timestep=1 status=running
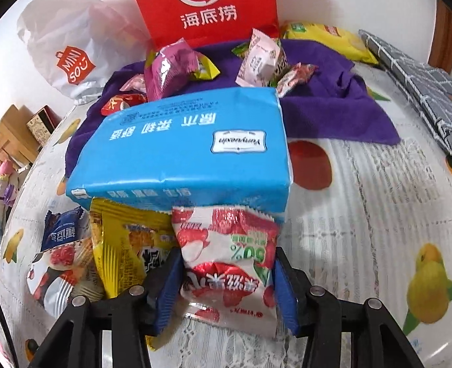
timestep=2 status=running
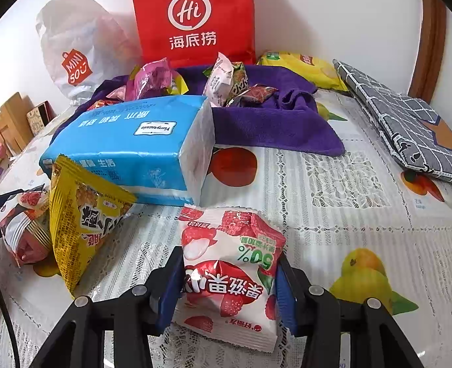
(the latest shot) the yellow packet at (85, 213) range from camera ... 10.9 cm
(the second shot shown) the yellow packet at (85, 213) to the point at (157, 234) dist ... 5.4 cm
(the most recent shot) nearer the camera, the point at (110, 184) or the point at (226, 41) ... The point at (110, 184)
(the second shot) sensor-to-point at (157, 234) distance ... 13.7 cm
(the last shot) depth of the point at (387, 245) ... 11.4 cm
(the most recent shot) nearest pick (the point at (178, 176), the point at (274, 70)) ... The point at (178, 176)
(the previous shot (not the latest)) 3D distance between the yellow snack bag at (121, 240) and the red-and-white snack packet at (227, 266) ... 5.4 cm
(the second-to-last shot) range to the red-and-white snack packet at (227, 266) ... 9.0 cm
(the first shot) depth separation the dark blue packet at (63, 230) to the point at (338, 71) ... 3.1 cm
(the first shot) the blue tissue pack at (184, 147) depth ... 10.6 cm
